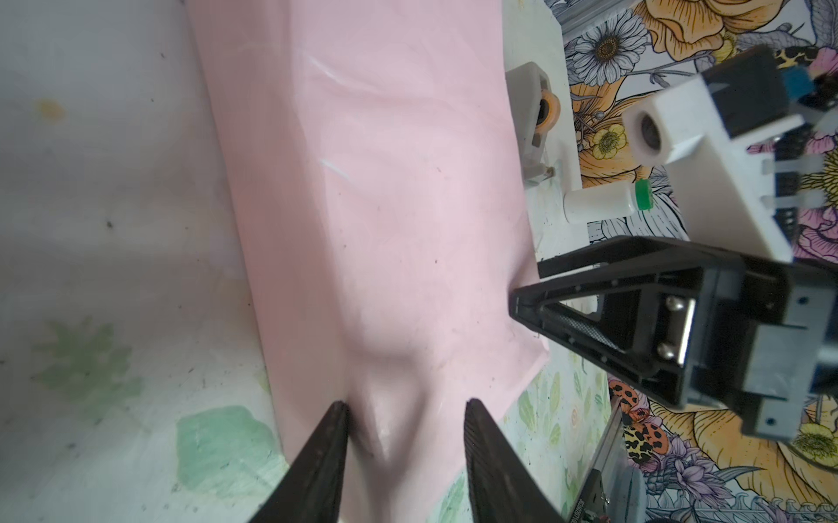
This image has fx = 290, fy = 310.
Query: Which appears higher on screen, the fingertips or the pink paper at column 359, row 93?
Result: the pink paper at column 359, row 93
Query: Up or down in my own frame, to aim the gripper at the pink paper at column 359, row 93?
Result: up
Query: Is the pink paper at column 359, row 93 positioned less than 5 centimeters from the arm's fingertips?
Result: no
